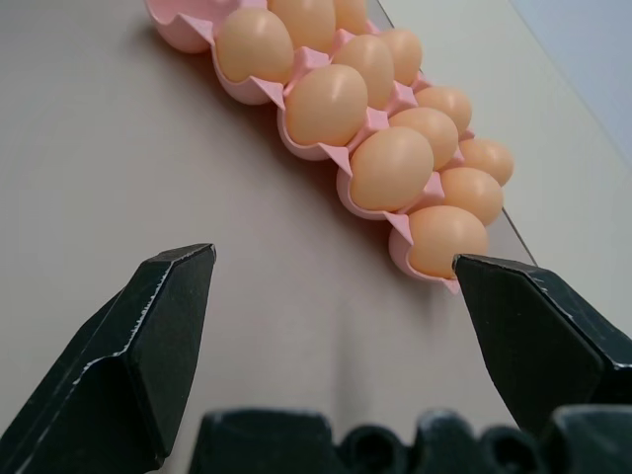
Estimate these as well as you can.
how far away is pixel 585,114 from the camera in this shot
(in millimeters) 542 millimeters.
how far away is pixel 578,321 from the camera in this shot
(in millimeters) 62 millimeters.
how far away is pixel 332,37 from the camera in this shot
(in millimeters) 223 millimeters.
how far away is pixel 391,187 from the camera in this shot
(in millimeters) 186 millimeters.
how far away is pixel 306,315 from the camera in this shot
(in millimeters) 173 millimeters.
